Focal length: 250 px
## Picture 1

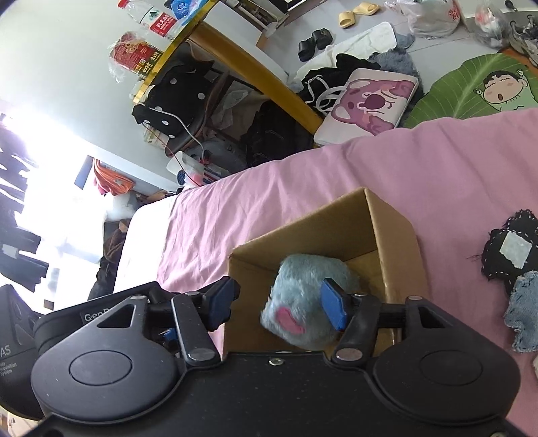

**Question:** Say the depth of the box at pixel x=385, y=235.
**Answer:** Approximately 13.4cm.

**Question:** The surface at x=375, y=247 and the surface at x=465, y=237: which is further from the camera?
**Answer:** The surface at x=375, y=247.

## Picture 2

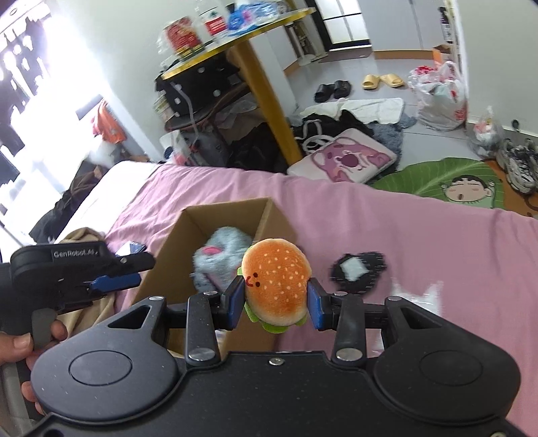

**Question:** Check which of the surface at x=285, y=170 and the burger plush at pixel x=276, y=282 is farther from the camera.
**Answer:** The surface at x=285, y=170.

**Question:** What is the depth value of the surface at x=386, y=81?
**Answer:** Approximately 138.7cm.

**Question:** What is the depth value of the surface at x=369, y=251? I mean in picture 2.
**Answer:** Approximately 28.2cm.

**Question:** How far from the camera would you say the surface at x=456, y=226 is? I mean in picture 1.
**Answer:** Approximately 17.0cm.

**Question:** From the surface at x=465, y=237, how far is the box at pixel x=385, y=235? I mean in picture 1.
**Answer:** Approximately 9.6cm.

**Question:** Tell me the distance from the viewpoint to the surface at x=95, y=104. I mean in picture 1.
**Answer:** Approximately 97.7cm.

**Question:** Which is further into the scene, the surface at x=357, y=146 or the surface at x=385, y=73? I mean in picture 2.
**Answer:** The surface at x=385, y=73.

